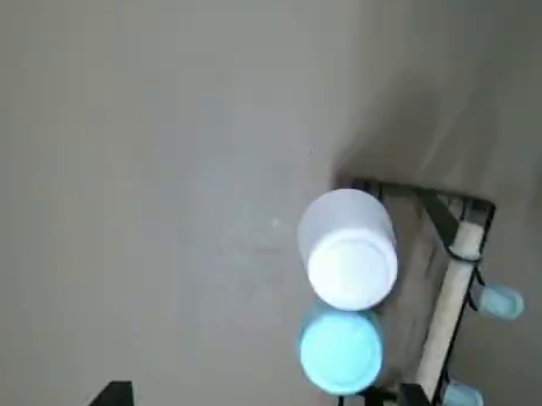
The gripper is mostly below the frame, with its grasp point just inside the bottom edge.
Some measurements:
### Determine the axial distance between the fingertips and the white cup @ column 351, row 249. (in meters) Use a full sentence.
To be level with the white cup @ column 351, row 249, the gripper must still advance 0.13 m.

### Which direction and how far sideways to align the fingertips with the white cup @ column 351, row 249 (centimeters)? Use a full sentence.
To line the gripper up with the white cup @ column 351, row 249, it needs to move 4 cm right.

